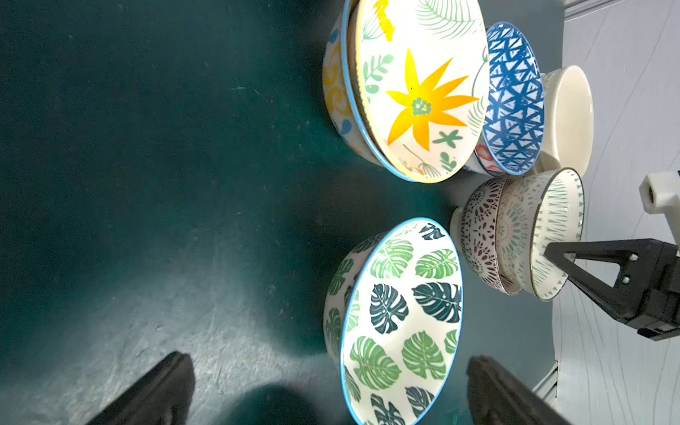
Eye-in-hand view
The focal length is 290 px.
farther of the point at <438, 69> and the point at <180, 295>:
the point at <438, 69>
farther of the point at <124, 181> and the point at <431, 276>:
the point at <431, 276>
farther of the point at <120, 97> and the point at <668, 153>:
the point at <668, 153>
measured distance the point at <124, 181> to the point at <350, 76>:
10.9cm
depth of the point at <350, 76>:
13.5cm
